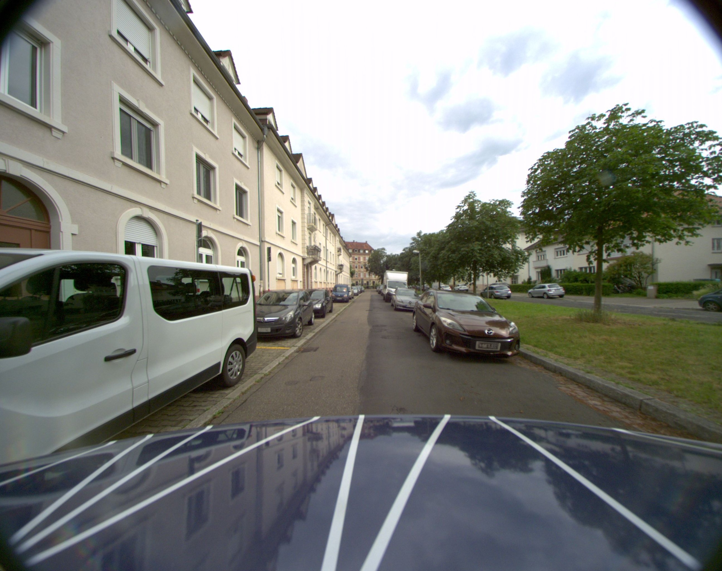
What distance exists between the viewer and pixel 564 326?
23.8 feet

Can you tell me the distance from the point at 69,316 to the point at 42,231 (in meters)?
5.11

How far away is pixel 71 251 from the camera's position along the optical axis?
544cm

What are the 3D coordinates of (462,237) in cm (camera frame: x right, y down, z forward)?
(737, -376, 1873)

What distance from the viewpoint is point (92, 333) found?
2197 mm

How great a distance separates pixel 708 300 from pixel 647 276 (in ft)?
44.3

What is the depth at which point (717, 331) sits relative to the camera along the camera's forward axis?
601 centimetres

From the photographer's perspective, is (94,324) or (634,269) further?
(634,269)

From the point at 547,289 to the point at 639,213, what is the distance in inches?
782

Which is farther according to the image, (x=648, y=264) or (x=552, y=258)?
(x=552, y=258)

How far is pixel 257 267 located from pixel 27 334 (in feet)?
43.2

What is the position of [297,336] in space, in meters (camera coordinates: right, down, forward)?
(-2.04, 1.51, 7.96)

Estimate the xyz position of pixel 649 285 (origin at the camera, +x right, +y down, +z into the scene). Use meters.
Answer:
(22.59, -0.26, 19.97)

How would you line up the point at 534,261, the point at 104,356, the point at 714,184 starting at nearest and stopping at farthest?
the point at 104,356 → the point at 714,184 → the point at 534,261

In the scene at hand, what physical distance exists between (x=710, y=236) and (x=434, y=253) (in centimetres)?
2610

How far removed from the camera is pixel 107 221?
620 cm

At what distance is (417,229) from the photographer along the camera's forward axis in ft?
125

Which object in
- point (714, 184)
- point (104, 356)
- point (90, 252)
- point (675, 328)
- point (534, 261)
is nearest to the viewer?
point (104, 356)

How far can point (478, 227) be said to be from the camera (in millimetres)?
16411

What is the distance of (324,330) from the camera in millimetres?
10242

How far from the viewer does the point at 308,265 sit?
24663mm

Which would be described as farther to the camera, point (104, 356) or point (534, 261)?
point (534, 261)

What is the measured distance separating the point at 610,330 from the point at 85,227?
12814 mm
